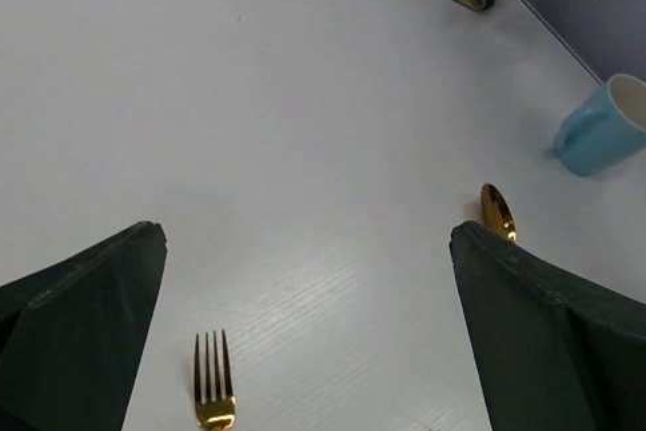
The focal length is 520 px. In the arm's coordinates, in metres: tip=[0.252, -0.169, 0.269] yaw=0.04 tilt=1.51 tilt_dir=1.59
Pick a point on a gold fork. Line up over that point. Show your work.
Gold fork: pixel (212, 400)
Where the gripper would land: (197, 402)
Error right in the image ≈ 0.010 m
Error up in the image ≈ 0.002 m
Image right, in the arm's axes = (cos(yaw), sin(yaw)) = (cos(0.04), sin(0.04)) = (0.999, 0.040)
Image up, in the arm's axes = (-sin(yaw), cos(yaw)) = (-0.040, 0.999)
Move = error right × image right + error up × image up = 0.010 × (0.999, 0.040) + 0.002 × (-0.040, 0.999) = (0.010, 0.002) m
Goal = tip + move = (0.252, -0.169) + (0.010, 0.002) = (0.262, -0.167) m
Distance to move = √(0.010² + 0.002²) = 0.010 m
Already lined up (within 0.02 m)? 0.010 < 0.02, so yes
